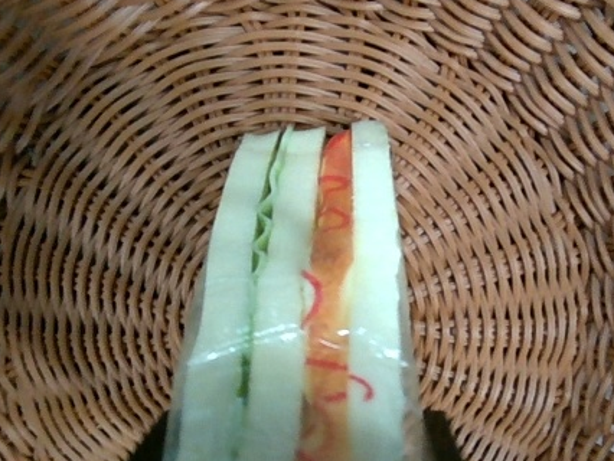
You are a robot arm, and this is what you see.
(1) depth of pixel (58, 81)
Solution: ~8 inches
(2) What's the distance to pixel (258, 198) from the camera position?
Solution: ~6 inches
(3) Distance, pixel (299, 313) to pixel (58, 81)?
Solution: ~5 inches
